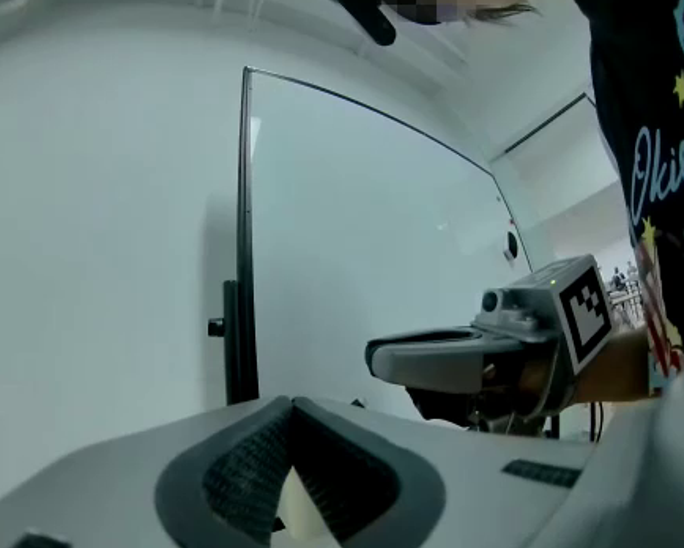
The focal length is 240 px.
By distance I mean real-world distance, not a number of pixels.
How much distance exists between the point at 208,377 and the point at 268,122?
1.872ft

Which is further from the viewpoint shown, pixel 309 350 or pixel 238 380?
pixel 309 350

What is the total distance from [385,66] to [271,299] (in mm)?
2635

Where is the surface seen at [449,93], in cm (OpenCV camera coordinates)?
(117.1, -182.9, 208.4)

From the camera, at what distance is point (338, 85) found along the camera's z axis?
1273 millimetres

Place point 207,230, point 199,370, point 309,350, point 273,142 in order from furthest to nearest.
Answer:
point 207,230
point 199,370
point 273,142
point 309,350

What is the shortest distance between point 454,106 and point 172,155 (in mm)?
2605

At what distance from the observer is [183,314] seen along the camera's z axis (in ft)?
1.56

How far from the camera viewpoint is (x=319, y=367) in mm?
309

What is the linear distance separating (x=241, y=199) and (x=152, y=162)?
50.7 centimetres

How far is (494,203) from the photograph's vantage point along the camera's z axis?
0.91 meters

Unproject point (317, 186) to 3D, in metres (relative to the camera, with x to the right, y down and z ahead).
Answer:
(-0.041, -0.158, 0.415)

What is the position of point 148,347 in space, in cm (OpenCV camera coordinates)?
(-42.4, 16.6, 40.8)

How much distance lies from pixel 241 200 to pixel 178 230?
0.34m

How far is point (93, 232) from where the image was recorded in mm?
396

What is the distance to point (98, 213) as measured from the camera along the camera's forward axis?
41.2cm

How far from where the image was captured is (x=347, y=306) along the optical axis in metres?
0.37

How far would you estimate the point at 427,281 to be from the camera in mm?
497

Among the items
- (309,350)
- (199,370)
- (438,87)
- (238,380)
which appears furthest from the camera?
(438,87)

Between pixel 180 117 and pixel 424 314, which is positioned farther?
pixel 180 117

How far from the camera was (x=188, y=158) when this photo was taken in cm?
60.2

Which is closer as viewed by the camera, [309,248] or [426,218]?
[309,248]

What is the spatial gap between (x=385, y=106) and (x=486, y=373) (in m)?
1.83
